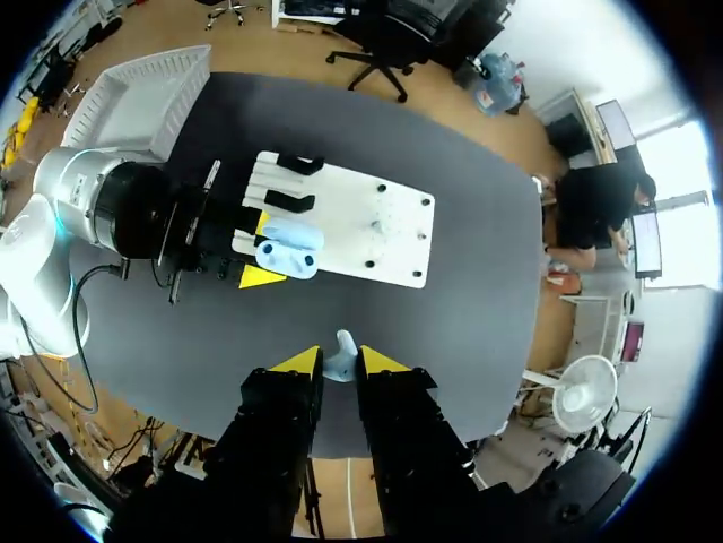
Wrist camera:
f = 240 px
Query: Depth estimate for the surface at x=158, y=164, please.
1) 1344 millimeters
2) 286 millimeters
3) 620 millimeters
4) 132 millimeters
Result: 2)
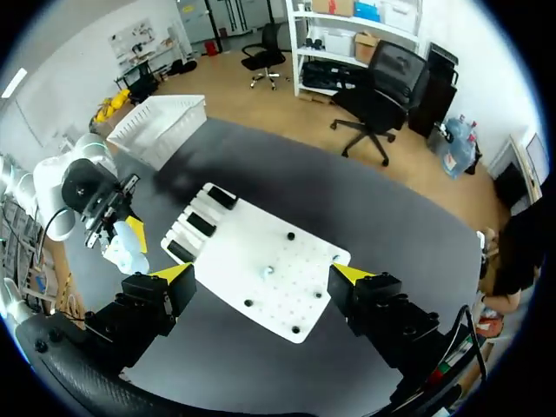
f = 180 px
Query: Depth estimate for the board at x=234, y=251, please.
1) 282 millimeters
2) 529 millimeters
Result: 1)
